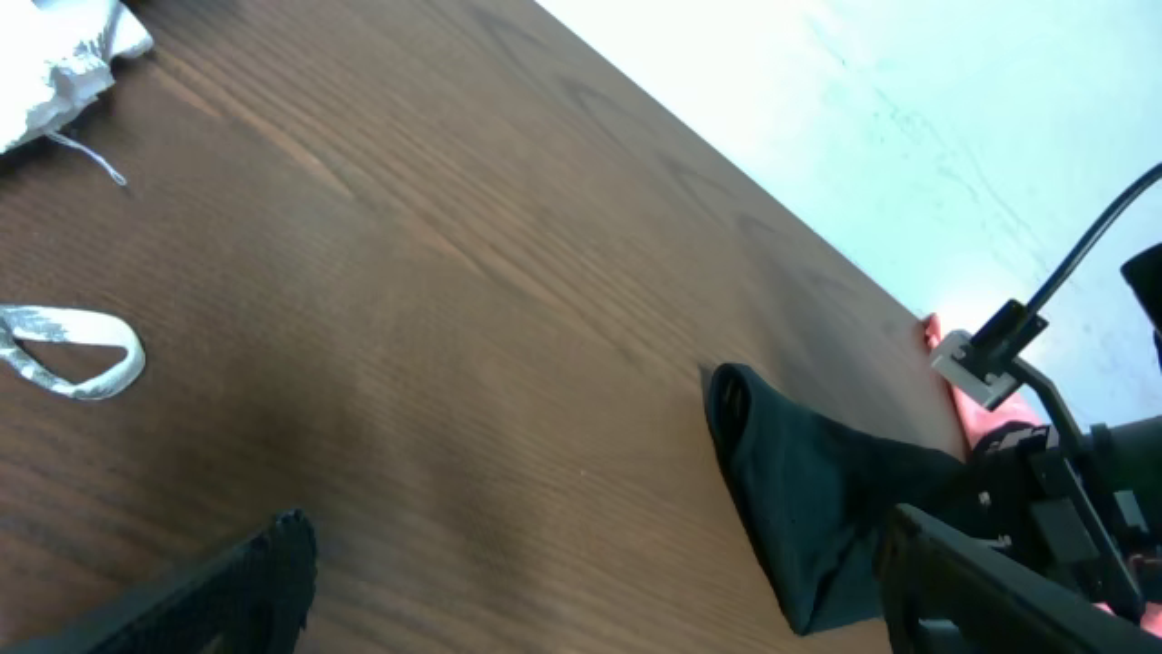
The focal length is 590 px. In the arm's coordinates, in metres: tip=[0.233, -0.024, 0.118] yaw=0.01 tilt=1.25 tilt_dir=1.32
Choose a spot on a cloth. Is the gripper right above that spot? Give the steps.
Cloth: at (62, 35)
Where the gripper would land: below the picture
Gap right in the picture ≈ -0.138 m
Gap up in the picture ≈ 0.153 m
Picture right, in the arm's axes = (cos(yaw), sin(yaw)) = (cos(0.01), sin(0.01)) = (1.000, 0.010)
Picture up, in the arm's axes = (-sin(yaw), cos(yaw)) = (-0.010, 1.000)
Move = gap right × picture right + gap up × picture up = -0.138 × (1.000, 0.010) + 0.153 × (-0.010, 1.000) = (-0.140, 0.152) m
New position = tip + move = (0.233, -0.024) + (-0.140, 0.152) = (0.093, 0.128) m
Distance to move = √((-0.140)² + 0.152²) = 0.207 m
Lined up (within 0.02 m)? 0.207 ≥ 0.02, so no
